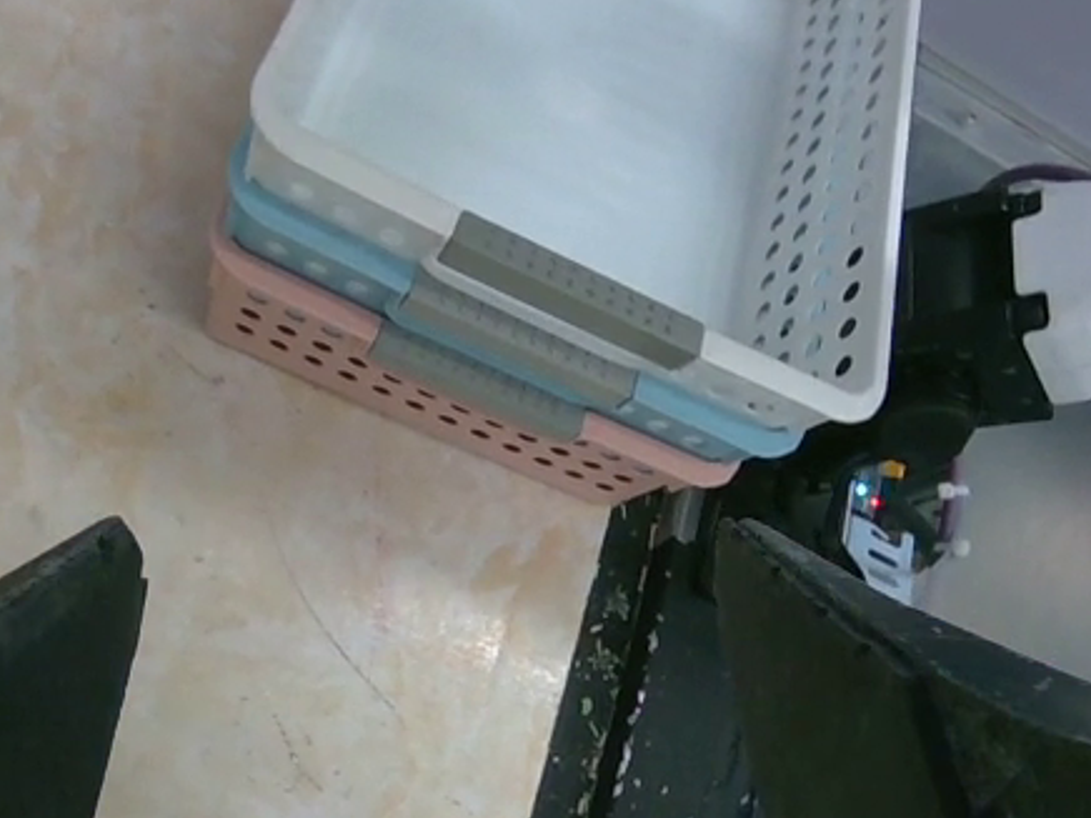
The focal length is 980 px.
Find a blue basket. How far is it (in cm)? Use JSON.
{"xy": [379, 281], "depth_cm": 30.9}
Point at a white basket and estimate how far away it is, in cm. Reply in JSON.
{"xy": [591, 63], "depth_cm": 41.9}
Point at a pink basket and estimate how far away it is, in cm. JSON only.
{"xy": [329, 356], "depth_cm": 37.6}
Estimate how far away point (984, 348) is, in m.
0.332
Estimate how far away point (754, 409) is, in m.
0.300
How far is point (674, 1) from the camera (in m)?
0.450
